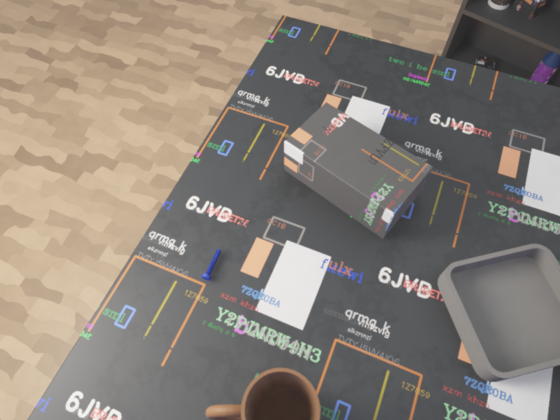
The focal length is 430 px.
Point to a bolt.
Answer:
[211,266]

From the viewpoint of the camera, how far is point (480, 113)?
0.648 metres

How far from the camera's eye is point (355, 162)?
0.529 metres

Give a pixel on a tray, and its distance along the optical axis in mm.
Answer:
(509, 310), 500 mm

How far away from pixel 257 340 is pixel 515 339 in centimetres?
28.8

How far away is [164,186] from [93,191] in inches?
9.31

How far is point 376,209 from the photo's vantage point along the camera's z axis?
510 millimetres

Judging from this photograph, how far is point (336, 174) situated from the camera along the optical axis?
521 millimetres

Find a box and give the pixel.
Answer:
(355,168)

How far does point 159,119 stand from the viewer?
159.2 centimetres

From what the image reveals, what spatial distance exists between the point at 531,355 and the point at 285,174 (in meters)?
0.362

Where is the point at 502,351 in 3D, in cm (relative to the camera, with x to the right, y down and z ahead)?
(24.6, 15.6, 47.8)

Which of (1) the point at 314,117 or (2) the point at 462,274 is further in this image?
(1) the point at 314,117

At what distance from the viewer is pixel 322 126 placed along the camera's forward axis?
558 millimetres

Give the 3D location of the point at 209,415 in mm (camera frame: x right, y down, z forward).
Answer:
(-62, 181, 379)

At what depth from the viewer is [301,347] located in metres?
0.485

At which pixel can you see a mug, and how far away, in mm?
(274, 403), 454 mm

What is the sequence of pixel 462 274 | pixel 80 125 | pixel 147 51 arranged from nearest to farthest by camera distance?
1. pixel 462 274
2. pixel 80 125
3. pixel 147 51

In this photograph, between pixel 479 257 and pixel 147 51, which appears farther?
pixel 147 51

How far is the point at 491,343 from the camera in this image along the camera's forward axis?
0.482m

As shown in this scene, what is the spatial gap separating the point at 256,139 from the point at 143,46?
4.581ft
